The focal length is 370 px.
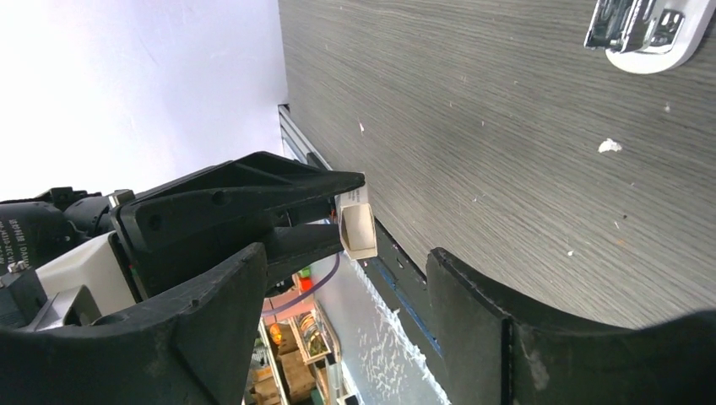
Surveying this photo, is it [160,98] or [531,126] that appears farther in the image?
[160,98]

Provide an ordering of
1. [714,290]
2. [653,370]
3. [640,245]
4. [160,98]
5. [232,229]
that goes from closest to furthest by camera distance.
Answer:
[653,370] → [714,290] → [640,245] → [232,229] → [160,98]

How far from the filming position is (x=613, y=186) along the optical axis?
16.8 cm

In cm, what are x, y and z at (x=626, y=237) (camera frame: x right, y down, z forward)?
(12.7, 1.4, 16.8)

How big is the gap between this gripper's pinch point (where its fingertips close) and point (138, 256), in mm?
104

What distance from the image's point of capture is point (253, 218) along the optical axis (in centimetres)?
23.8

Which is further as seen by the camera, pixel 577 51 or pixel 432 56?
pixel 432 56

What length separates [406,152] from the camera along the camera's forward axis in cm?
33.7

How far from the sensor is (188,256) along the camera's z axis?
0.648 feet

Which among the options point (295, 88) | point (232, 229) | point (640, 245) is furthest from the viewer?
point (295, 88)

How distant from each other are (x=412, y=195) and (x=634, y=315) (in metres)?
0.200

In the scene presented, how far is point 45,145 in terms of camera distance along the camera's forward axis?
63.4cm

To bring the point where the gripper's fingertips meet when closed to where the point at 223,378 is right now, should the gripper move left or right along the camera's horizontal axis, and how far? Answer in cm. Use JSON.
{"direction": "left", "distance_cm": 3.3}

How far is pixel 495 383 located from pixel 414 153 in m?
0.259

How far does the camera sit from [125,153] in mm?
698

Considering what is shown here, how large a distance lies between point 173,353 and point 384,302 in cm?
42.4

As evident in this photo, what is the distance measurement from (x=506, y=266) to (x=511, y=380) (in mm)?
191

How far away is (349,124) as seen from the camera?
44.9 centimetres

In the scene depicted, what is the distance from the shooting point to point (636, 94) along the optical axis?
0.490 feet

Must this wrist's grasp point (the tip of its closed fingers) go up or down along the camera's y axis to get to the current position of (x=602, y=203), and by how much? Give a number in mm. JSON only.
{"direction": "up", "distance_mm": 20}

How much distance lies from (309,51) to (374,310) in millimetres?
379

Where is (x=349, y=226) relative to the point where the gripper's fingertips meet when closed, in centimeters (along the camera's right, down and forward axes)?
(0.1, -0.8, 3.8)

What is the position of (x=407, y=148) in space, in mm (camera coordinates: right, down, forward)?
(49, -54, 333)

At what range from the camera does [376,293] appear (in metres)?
0.497

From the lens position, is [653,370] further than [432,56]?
No

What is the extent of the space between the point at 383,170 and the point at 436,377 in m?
0.227

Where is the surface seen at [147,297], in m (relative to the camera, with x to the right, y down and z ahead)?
(-0.103, 0.045, 0.182)
